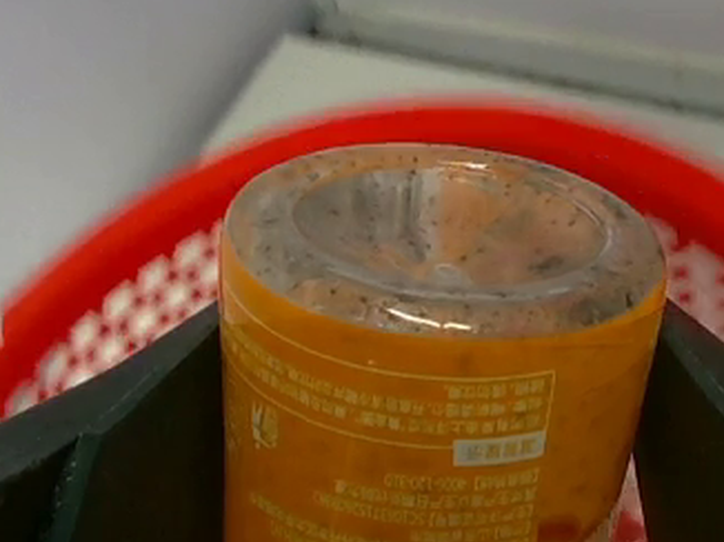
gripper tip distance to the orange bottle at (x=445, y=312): 2.0 in
